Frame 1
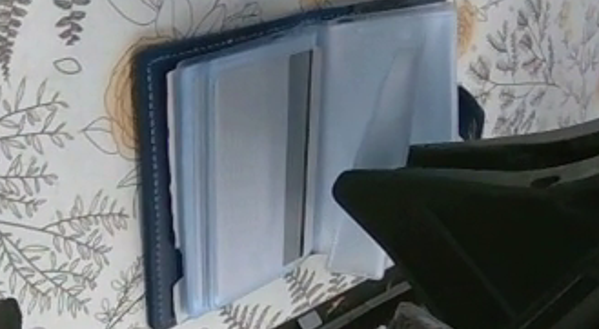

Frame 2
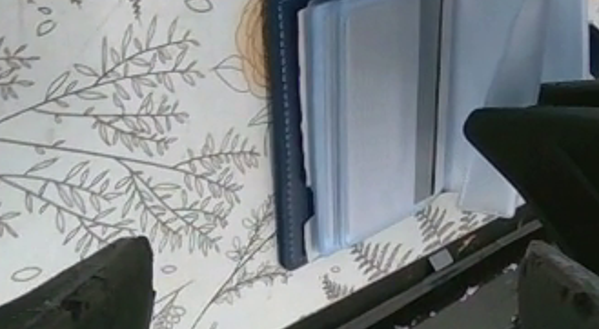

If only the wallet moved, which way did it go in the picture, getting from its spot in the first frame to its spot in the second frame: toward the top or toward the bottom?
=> toward the top
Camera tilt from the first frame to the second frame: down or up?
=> down
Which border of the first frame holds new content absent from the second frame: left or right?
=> right
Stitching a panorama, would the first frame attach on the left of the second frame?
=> no
